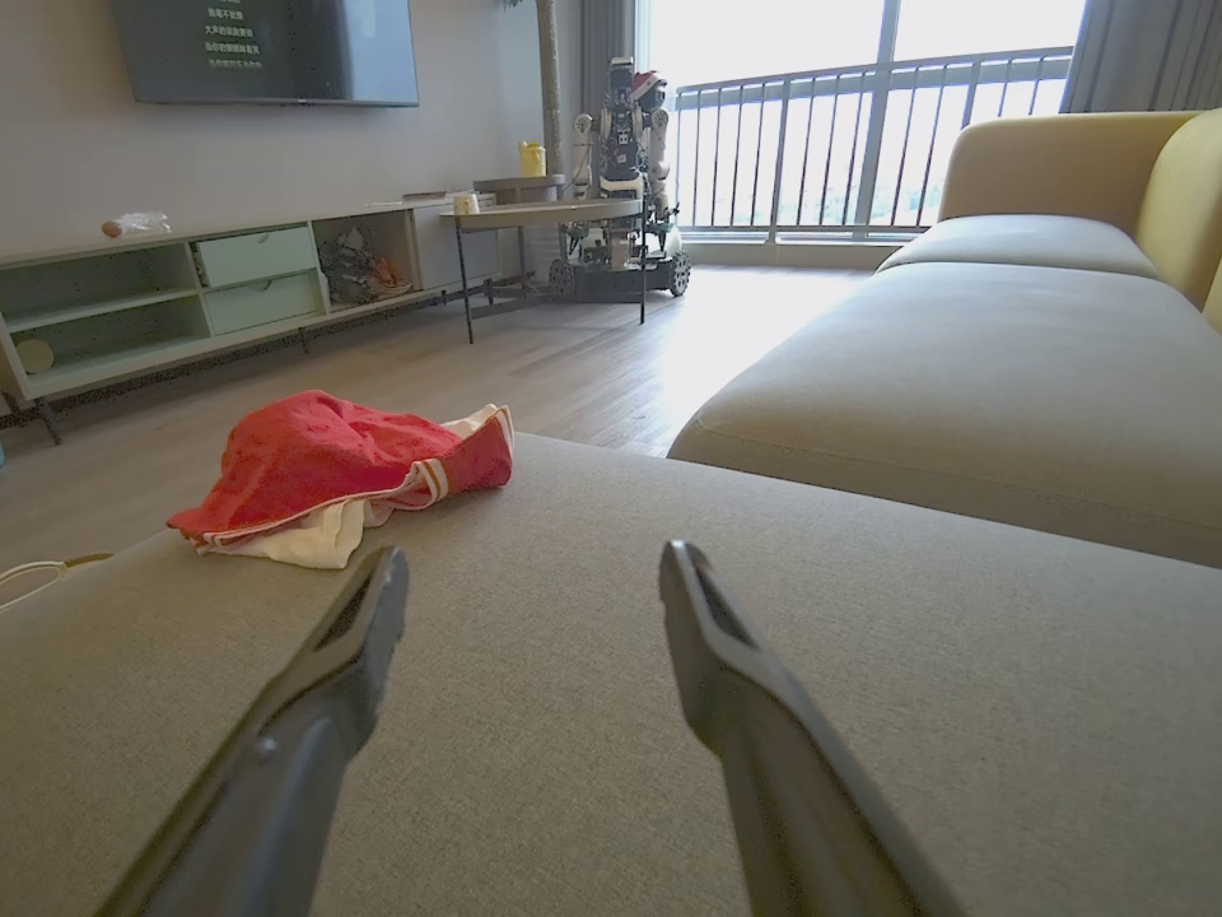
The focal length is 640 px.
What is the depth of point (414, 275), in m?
2.581
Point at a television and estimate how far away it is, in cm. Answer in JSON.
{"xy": [270, 52], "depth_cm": 219.9}
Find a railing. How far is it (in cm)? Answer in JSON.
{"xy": [835, 170], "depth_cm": 319.5}
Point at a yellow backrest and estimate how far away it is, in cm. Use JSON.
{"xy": [1209, 161], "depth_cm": 115.8}
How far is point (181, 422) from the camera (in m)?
1.882
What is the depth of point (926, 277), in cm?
115.0
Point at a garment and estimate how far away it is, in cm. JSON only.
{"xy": [332, 462], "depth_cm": 42.8}
